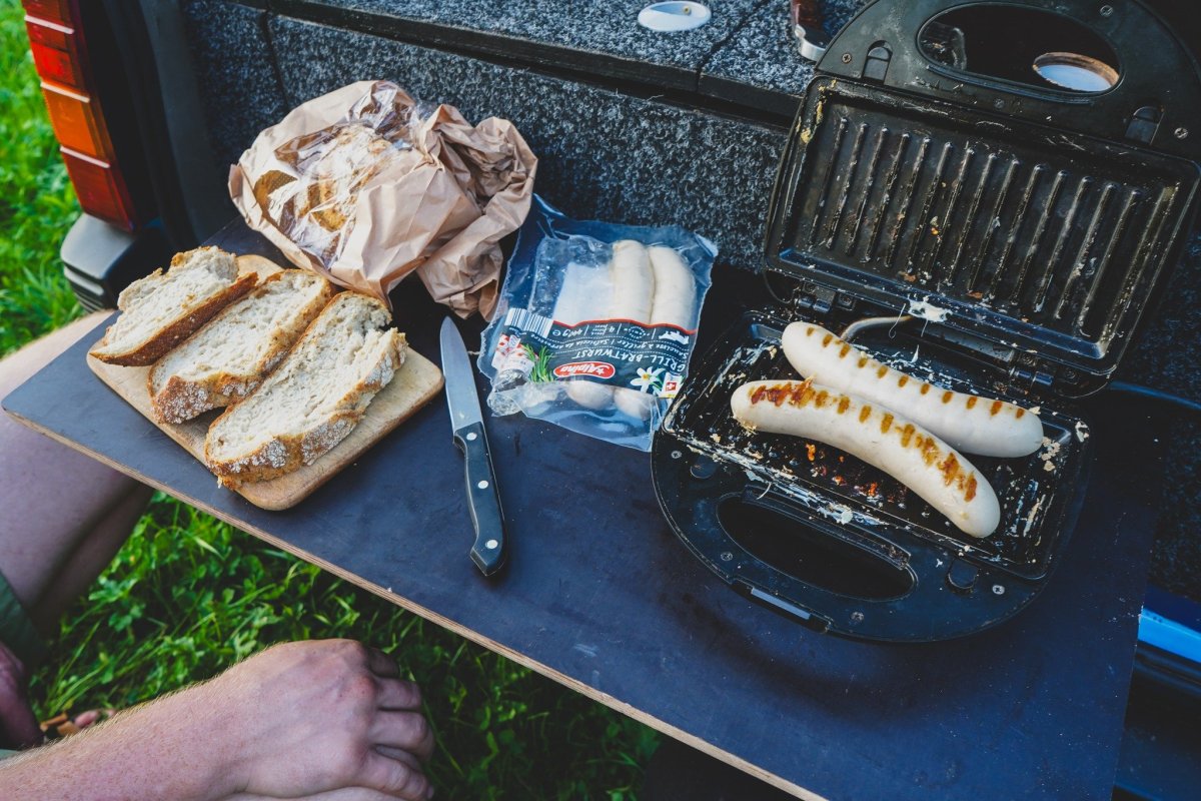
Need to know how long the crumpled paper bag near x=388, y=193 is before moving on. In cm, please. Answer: 20.9
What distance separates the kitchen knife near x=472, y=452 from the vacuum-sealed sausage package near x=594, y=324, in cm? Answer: 12.4
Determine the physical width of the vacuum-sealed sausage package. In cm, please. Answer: 15.7
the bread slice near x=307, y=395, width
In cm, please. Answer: 6.3
